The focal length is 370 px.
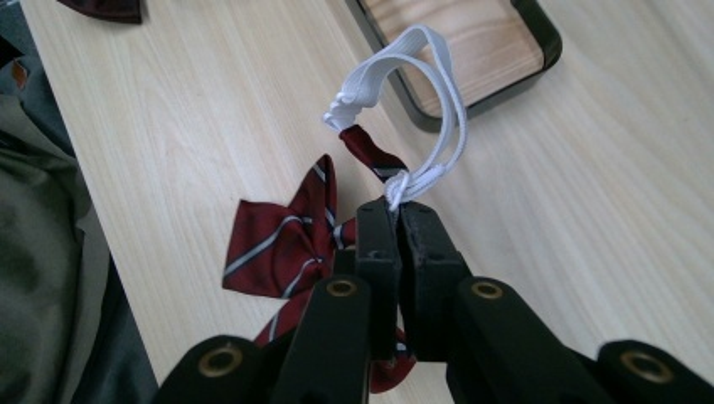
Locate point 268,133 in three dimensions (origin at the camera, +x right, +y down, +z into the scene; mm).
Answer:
(-62, -48, 259)

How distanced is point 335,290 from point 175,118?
0.245m

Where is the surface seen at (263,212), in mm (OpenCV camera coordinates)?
(-63, 8, 248)

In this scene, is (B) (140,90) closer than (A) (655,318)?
No

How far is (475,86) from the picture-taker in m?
0.242

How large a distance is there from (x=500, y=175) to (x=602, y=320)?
11.0 centimetres

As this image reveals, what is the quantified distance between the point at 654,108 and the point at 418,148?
0.159 meters

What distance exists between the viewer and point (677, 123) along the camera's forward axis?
24.0cm

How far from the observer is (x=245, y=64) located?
26.6 cm

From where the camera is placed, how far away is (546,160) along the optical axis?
24.4 centimetres

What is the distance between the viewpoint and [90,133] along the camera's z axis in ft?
0.881

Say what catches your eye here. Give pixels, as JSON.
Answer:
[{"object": "tie", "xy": [282, 244]}, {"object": "white elastic band", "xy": [447, 93]}]

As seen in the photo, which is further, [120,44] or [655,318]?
[120,44]

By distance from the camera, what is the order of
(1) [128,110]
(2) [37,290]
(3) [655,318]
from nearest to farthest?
(3) [655,318], (1) [128,110], (2) [37,290]

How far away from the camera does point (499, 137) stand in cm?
24.8

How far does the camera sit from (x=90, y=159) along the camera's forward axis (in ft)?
0.873

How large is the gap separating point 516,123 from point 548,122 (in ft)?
0.070

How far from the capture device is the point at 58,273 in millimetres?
312
